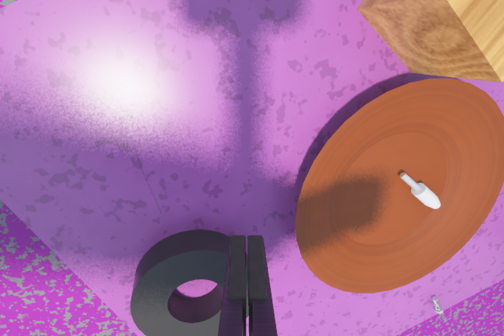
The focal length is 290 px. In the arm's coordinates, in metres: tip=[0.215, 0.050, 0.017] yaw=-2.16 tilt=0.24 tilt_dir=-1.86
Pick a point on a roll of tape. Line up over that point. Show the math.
Roll of tape: at (173, 271)
Where the gripper would land: (232, 213)
Gap right in the picture ≈ -0.035 m
Gap up in the picture ≈ -0.018 m
Picture right, in the arm's axes = (cos(yaw), sin(yaw)) = (cos(-2.16), sin(-2.16)) = (-0.556, -0.831)
Picture up, in the arm's axes = (-sin(yaw), cos(yaw)) = (0.831, -0.556)
Move = gap right × picture right + gap up × picture up = -0.035 × (-0.556, -0.831) + (-0.018) × (0.831, -0.556) = (0.005, 0.039) m
New position = tip + move = (0.215, 0.050) + (0.005, 0.039) = (0.220, 0.089) m
Distance to move = √(0.005² + 0.039²) = 0.039 m
Lined up to begin with (within 0.02 m)? 0.039 ≥ 0.02, so no
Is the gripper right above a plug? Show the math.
Plug: at (422, 192)
Where the gripper would land: (232, 213)
Gap right in the picture ≈ 0.116 m
Gap up in the picture ≈ 0.005 m
Picture right, in the arm's axes = (cos(yaw), sin(yaw)) = (cos(-2.16), sin(-2.16)) = (-0.556, -0.831)
Picture up, in the arm's axes = (-sin(yaw), cos(yaw)) = (0.831, -0.556)
Move = gap right × picture right + gap up × picture up = 0.116 × (-0.556, -0.831) + 0.005 × (0.831, -0.556) = (-0.060, -0.099) m
New position = tip + move = (0.215, 0.050) + (-0.060, -0.099) = (0.155, -0.049) m
Distance to move = √((-0.060)² + (-0.099)²) = 0.116 m
Lined up (within 0.02 m)? 0.116 ≥ 0.02, so no
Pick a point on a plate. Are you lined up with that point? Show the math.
Plate: at (379, 210)
Where the gripper would land: (232, 213)
Gap right in the picture ≈ 0.095 m
Gap up in the picture ≈ -0.010 m
Picture right, in the arm's axes = (cos(yaw), sin(yaw)) = (cos(-2.16), sin(-2.16)) = (-0.556, -0.831)
Picture up, in the arm's axes = (-sin(yaw), cos(yaw)) = (0.831, -0.556)
Move = gap right × picture right + gap up × picture up = 0.095 × (-0.556, -0.831) + (-0.010) × (0.831, -0.556) = (-0.061, -0.073) m
New position = tip + move = (0.215, 0.050) + (-0.061, -0.073) = (0.154, -0.023) m
Distance to move = √((-0.061)² + (-0.073)²) = 0.095 m
Lined up (within 0.02 m)? 0.095 ≥ 0.02, so no
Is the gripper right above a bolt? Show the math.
Bolt: at (437, 305)
Where the gripper would land: (232, 213)
Gap right in the picture ≈ 0.169 m
Gap up in the picture ≈ -0.112 m
Picture right, in the arm's axes = (cos(yaw), sin(yaw)) = (cos(-2.16), sin(-2.16)) = (-0.556, -0.831)
Picture up, in the arm's axes = (-sin(yaw), cos(yaw)) = (0.831, -0.556)
Move = gap right × picture right + gap up × picture up = 0.169 × (-0.556, -0.831) + (-0.112) × (0.831, -0.556) = (-0.187, -0.078) m
New position = tip + move = (0.215, 0.050) + (-0.187, -0.078) = (0.028, -0.028) m
Distance to move = √((-0.187)² + (-0.078)²) = 0.203 m
Lined up (within 0.02 m)? 0.203 ≥ 0.02, so no
